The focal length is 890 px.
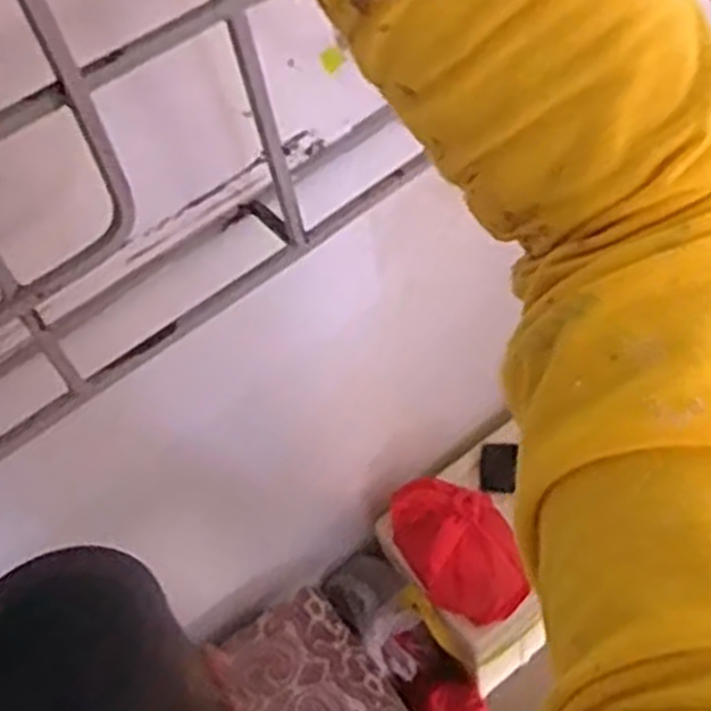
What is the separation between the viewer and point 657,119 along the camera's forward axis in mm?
223

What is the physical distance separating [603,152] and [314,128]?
0.605 meters

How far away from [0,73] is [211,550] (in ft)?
2.390

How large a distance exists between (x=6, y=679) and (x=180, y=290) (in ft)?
1.282

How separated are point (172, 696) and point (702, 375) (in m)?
0.345

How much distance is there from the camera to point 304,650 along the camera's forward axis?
124.5 cm

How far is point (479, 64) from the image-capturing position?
23.0 centimetres

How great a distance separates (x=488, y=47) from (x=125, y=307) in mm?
583

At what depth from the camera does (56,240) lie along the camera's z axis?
690 mm

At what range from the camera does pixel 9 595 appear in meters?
0.474

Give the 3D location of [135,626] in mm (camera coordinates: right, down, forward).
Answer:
(-109, 135, 456)

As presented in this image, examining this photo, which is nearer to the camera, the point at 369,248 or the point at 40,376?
the point at 40,376

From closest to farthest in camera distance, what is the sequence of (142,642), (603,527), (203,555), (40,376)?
(603,527)
(142,642)
(40,376)
(203,555)

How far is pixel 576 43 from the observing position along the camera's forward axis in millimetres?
219

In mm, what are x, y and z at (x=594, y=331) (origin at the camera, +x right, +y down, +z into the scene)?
(59, -6, 218)

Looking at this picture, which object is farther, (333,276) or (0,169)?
(333,276)

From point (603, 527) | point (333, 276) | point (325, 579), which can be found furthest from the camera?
point (325, 579)

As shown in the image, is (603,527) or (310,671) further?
(310,671)

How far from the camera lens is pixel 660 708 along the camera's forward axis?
175mm

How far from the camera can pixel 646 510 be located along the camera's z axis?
19.4cm

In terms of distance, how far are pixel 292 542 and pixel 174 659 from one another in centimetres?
85.6

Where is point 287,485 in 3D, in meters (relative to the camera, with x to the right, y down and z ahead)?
(-0.090, 0.175, 1.214)

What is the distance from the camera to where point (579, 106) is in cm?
22.5
